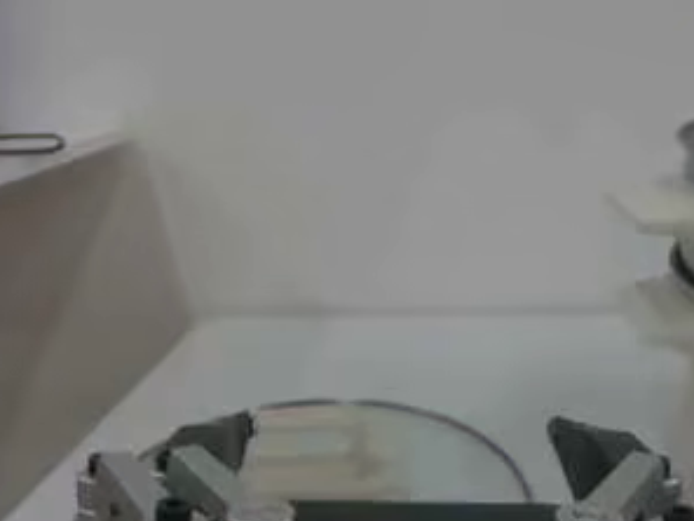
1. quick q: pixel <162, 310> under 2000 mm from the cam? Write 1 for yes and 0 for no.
1
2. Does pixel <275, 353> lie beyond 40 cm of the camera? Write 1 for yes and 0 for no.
1
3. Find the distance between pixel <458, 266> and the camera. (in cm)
78.1 cm.
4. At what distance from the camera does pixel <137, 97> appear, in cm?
Pixel <137, 97> sits about 81.0 cm away.
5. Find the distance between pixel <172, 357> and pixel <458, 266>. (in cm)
Roughly 29.6 cm in a straight line.
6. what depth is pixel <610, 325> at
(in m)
Looks like 0.720 m.
